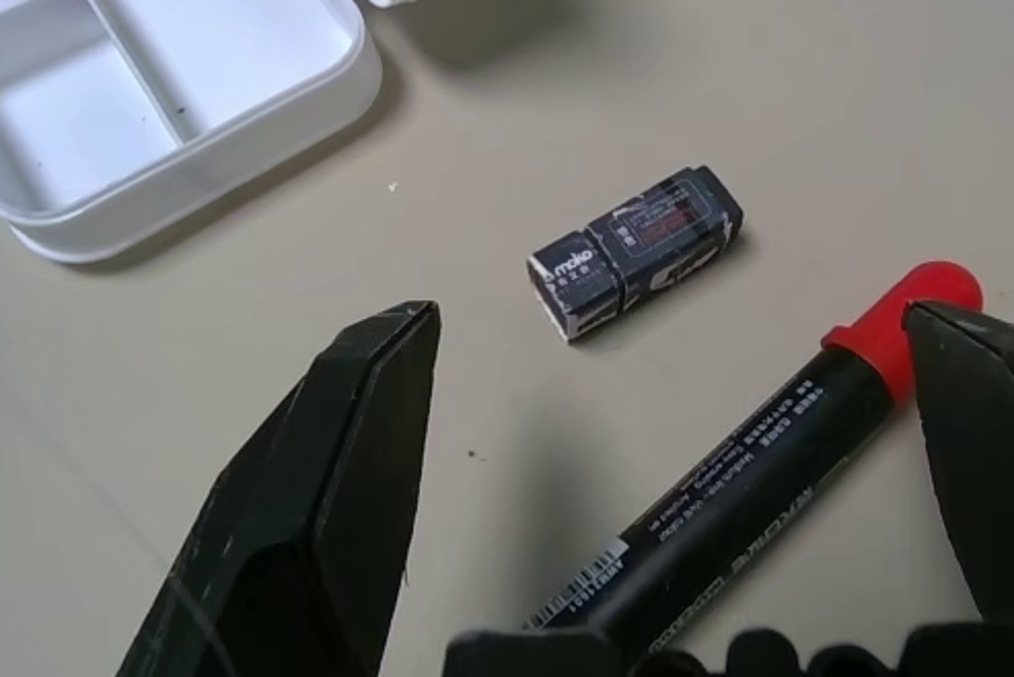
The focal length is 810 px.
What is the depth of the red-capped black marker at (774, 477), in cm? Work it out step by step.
Physical size ≈ 1.8 cm
Opposite edges: (732, 433), (803, 508)
Size in pixels = sqrt((803 - 732)^2 + (508 - 433)^2) = 103 px
Depth = focal length * physical size / size in pixels = 810 * 1.8 / 103 = 14.2 cm
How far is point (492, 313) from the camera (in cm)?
16.8
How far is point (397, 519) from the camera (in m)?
0.10
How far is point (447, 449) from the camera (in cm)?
15.5
